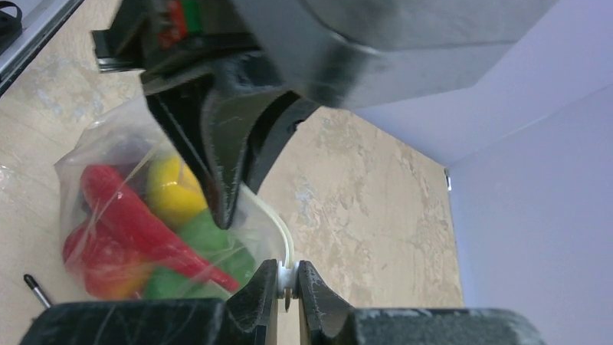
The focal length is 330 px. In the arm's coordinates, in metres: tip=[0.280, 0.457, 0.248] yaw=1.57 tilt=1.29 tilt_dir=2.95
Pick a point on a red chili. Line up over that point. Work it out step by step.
Red chili: pixel (122, 211)
Where the gripper would land: (159, 321)
Offset right in the image: about -0.063 m
Offset up in the image: about 0.053 m
Image right, in the arm's axes = (cos(yaw), sin(yaw)) = (cos(1.57), sin(1.57)) = (0.001, 1.000)
Image up, in the arm's axes = (-sin(yaw), cos(yaw)) = (-1.000, 0.001)
Move = offset right * image right + offset up * image up = -0.063 * (0.001, 1.000) + 0.053 * (-1.000, 0.001) = (-0.053, -0.063) m
Goal = tip + move = (0.280, 0.457) + (-0.053, -0.063) = (0.227, 0.394) m
Length of the move = sqrt((-0.053)^2 + (-0.063)^2) = 0.082 m
Lined up before moving (within 0.02 m)? 0.082 >= 0.02, so no
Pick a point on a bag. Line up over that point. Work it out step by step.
Bag: pixel (146, 248)
Where the gripper would land: (159, 321)
Offset right in the image: about -0.045 m
Offset up in the image: about 0.028 m
Image right, in the arm's axes = (cos(yaw), sin(yaw)) = (cos(1.57), sin(1.57)) = (0.001, 1.000)
Image up, in the arm's axes = (-sin(yaw), cos(yaw)) = (-1.000, 0.001)
Move = offset right * image right + offset up * image up = -0.045 * (0.001, 1.000) + 0.028 * (-1.000, 0.001) = (-0.028, -0.045) m
Goal = tip + move = (0.280, 0.457) + (-0.028, -0.045) = (0.252, 0.412) m
Length of the move = sqrt((-0.028)^2 + (-0.045)^2) = 0.053 m
Lined up before moving (within 0.02 m)? 0.053 >= 0.02, so no
